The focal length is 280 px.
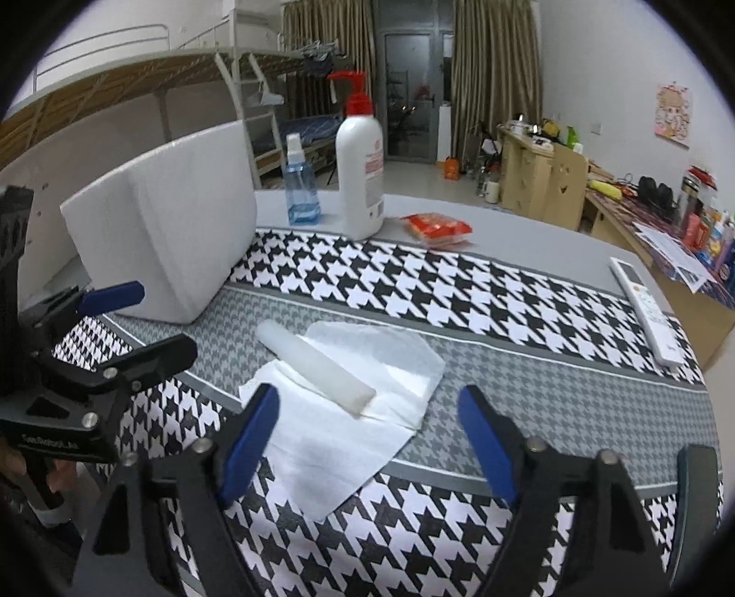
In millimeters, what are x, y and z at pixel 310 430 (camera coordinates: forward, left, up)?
(158, 35, -71)

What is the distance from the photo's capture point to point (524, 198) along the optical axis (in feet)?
4.903

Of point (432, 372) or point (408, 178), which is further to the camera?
point (408, 178)

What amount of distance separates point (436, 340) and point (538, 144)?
174.8cm

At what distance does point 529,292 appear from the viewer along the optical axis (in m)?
0.251

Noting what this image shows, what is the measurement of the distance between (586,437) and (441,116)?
378.7cm

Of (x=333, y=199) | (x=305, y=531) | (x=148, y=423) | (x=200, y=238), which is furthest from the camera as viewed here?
(x=333, y=199)

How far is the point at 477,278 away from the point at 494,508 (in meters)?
0.211

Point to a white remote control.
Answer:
(647,312)

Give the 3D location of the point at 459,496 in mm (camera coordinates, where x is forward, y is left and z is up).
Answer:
(127, -51, -102)

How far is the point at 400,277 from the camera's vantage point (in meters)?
0.273

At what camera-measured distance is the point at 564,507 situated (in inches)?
4.24

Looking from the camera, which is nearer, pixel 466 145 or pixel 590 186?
pixel 590 186

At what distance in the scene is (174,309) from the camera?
0.709 feet

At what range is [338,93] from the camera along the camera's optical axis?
2.585 metres

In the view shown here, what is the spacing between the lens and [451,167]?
2789mm

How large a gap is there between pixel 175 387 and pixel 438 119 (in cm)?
385.7

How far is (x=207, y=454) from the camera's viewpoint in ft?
0.211
